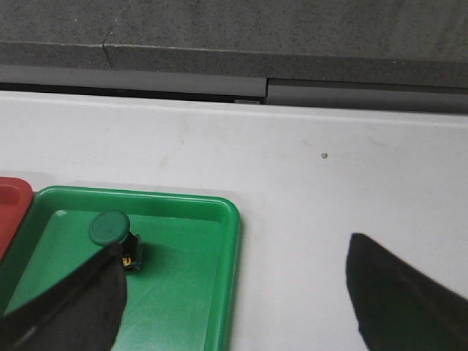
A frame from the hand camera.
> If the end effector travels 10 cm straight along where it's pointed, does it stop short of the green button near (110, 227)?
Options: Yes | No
Yes
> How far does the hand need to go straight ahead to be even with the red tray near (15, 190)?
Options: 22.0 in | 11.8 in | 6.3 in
11.8 in
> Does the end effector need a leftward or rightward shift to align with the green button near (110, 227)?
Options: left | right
left
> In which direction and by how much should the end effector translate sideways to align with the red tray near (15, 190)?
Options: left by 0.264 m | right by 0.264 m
left by 0.264 m
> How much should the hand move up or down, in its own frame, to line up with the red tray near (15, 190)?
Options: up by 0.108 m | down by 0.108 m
down by 0.108 m
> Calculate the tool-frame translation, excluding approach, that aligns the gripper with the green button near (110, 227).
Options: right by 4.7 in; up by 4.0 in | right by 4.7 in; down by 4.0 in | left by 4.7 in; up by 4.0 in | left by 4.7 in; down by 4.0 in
left by 4.7 in; down by 4.0 in
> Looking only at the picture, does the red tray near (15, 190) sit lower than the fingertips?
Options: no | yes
no
